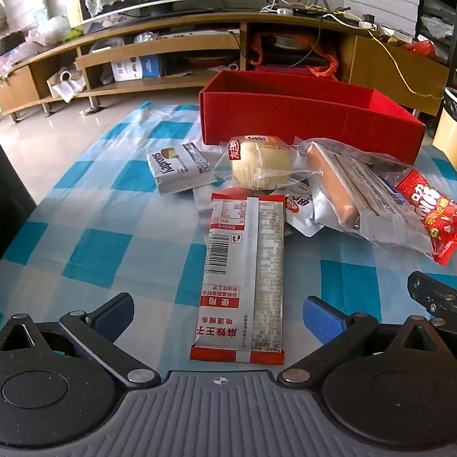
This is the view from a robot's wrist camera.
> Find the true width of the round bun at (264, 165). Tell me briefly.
Looks like 5.5 cm.
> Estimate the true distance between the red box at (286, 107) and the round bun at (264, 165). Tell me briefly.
Close to 10.7 cm.
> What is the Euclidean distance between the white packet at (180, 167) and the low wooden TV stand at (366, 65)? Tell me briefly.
Best guess: 89.0 cm.
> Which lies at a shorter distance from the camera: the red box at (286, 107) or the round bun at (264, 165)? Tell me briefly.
I'd say the round bun.
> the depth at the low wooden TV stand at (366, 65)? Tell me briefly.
I'd say 68.3 cm.
